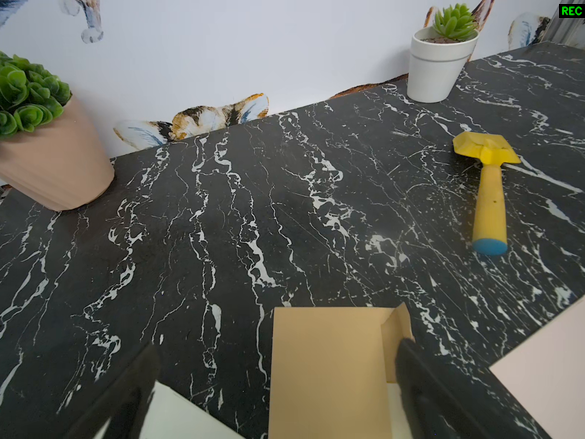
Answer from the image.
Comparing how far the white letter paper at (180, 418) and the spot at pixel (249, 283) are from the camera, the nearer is the white letter paper at (180, 418).
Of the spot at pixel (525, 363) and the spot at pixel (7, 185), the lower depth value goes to the spot at pixel (525, 363).
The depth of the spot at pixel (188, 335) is 9 inches.
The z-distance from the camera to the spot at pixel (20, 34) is 12 inches.
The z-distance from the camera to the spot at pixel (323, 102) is 19 inches.
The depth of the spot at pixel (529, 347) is 8 inches.
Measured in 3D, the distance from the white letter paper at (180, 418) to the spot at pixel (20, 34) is 19 inches.
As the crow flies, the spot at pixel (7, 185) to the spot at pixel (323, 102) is 24 inches.
